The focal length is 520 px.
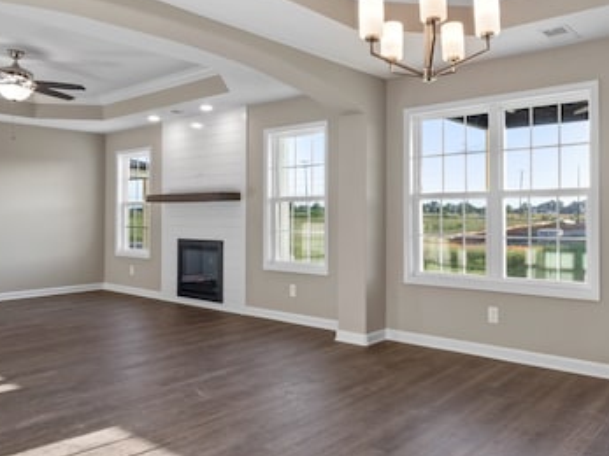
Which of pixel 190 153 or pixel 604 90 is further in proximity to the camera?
pixel 190 153

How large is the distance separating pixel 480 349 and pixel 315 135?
10.1 feet

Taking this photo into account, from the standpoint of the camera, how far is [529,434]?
112 inches

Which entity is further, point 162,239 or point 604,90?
point 162,239

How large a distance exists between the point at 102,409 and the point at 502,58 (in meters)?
4.07

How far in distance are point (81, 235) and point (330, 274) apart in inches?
201

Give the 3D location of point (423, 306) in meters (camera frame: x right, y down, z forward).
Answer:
(1.17, 0.76, 4.91)

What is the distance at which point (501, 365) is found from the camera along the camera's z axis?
416 cm

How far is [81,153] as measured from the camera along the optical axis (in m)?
9.02

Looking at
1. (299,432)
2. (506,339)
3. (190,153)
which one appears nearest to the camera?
(299,432)

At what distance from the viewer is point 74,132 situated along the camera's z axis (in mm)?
8961

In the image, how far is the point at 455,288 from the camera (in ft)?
15.3

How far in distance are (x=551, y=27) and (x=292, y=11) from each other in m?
1.86

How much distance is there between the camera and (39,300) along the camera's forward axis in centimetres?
813

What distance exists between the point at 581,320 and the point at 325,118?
343cm

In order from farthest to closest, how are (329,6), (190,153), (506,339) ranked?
(190,153) > (506,339) > (329,6)

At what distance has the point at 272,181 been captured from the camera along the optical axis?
6504 millimetres

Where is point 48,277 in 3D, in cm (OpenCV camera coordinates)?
(-396, 78, 872)

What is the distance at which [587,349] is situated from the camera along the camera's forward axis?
3827mm

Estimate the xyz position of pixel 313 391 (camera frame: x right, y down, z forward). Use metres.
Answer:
(0.08, 1.17, 3.73)

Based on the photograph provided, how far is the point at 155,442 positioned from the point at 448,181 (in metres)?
3.24

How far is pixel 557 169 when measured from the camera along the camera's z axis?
4.05 m

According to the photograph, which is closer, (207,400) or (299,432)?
(299,432)
